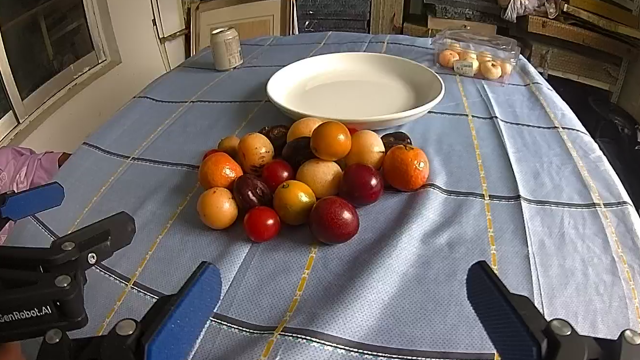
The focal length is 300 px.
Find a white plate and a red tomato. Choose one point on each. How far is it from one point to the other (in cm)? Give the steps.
White plate: pixel (365, 90), depth: about 45.4 cm
Red tomato: pixel (262, 221), depth: about 24.1 cm
Difference across the image: about 20.4 cm
Depth difference = 45.4 - 24.1 = 21.3 cm
Distance = sqrt(difference across the image^2 + depth difference^2) = sqrt(20.4^2 + 21.3^2) = 29.5 cm
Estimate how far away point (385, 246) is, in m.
0.24
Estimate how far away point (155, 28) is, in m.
1.25
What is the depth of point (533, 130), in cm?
37.0
